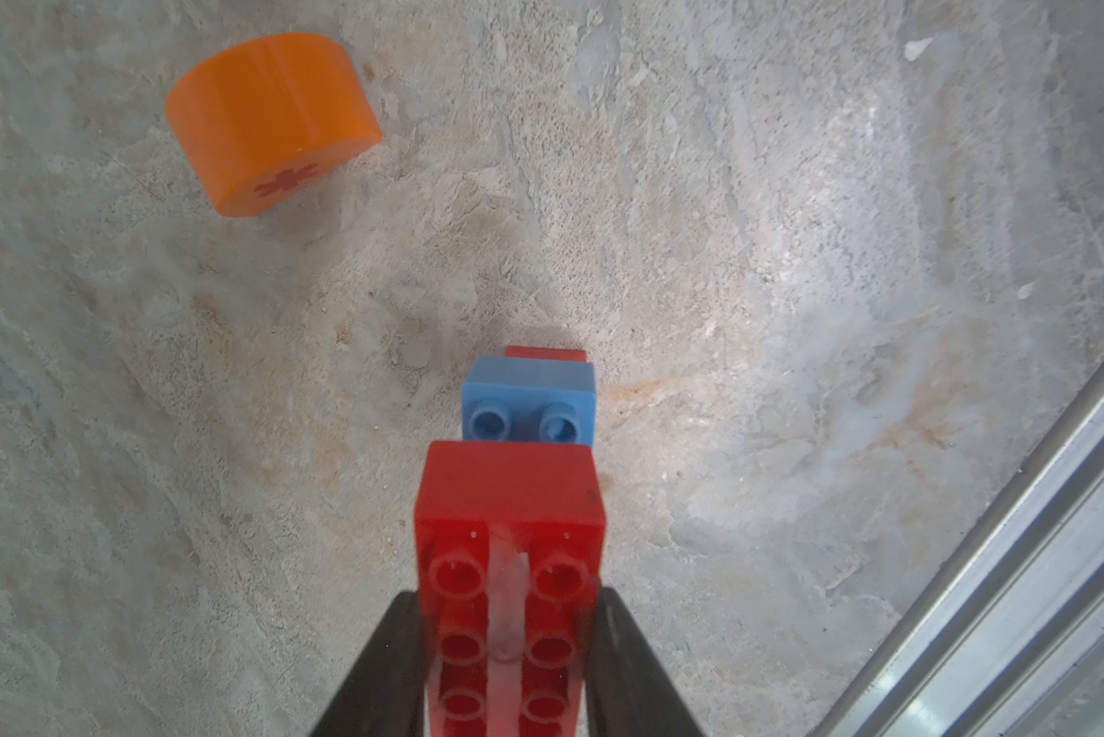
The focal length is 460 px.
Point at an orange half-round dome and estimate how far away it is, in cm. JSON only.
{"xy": [271, 121], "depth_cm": 13.6}
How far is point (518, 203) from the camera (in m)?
0.164
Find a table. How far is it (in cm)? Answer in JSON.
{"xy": [801, 192], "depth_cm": 15.1}
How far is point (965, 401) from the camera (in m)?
0.164
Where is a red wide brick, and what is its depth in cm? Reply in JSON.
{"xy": [509, 487], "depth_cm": 8.2}
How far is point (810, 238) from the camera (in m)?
0.155
